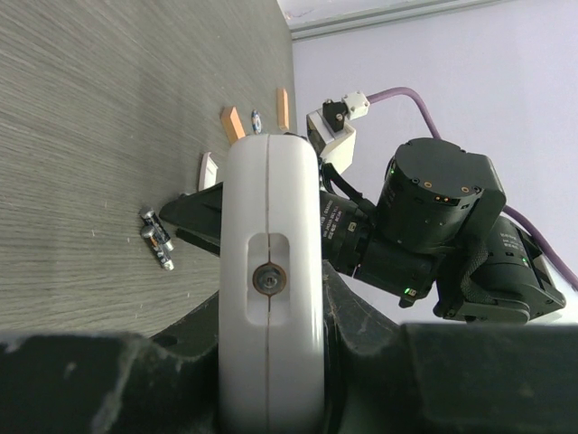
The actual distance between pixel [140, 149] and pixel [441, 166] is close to 221 millimeters.
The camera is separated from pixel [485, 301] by 267 millimeters.
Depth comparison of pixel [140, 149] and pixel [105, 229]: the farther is pixel [140, 149].
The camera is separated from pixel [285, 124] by 732 millimeters.
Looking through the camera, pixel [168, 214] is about 303 millimeters away.
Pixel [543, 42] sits 821 millimeters from the camera.
